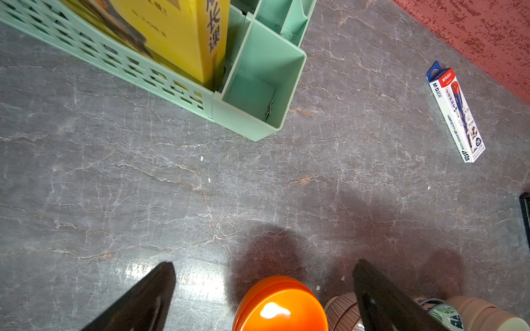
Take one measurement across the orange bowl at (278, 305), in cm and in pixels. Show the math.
Real span ≈ 9.3 cm
Opposite edges: (240, 303), (319, 303)
Span in the image = 319 - 240 = 79 px
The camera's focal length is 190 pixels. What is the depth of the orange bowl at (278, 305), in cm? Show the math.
Distance = focal length · real span / span in the image = 190 · 9.3 / 79 = 22.4 cm
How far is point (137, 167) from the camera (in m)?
0.23
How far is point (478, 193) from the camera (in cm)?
40.5
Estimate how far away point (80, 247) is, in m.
0.21
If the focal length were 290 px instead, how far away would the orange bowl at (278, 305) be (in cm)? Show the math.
Distance = focal length · real span / span in the image = 290 · 9.3 / 79 = 34.1 cm
